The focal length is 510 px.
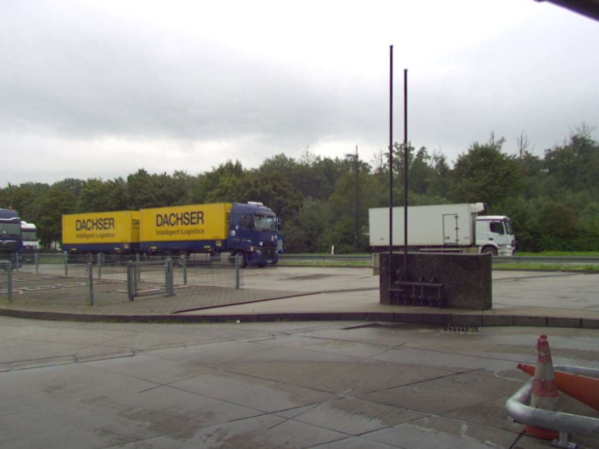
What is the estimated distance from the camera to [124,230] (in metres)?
36.2

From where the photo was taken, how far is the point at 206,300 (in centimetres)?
1203

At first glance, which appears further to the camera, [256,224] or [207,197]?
[207,197]

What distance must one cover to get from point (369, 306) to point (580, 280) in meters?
12.4

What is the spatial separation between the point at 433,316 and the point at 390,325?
2.60 feet

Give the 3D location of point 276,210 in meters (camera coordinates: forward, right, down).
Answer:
(55.21, -2.46, -1.45)

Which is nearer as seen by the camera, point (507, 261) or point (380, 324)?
point (380, 324)

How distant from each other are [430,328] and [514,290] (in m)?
7.62

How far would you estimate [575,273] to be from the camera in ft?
74.8

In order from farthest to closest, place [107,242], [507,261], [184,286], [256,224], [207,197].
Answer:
1. [207,197]
2. [107,242]
3. [256,224]
4. [507,261]
5. [184,286]

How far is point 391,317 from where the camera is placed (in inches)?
373

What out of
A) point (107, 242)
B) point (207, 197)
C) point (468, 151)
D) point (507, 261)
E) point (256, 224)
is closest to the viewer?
point (507, 261)

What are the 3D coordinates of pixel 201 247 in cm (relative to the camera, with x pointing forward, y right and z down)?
(3299, -640, 145)

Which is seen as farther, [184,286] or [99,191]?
[99,191]

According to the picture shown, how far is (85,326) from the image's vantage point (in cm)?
949

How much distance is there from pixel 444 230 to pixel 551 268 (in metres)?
12.5

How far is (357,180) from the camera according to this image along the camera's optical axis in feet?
162

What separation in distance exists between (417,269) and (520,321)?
85.2 inches

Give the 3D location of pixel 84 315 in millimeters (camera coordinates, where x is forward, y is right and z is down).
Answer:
(9940, -4290, 1767)

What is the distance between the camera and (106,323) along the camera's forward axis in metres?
9.65

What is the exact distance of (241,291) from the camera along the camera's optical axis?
1416cm

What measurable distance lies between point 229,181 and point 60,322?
4664cm

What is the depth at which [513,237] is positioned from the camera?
35343 mm
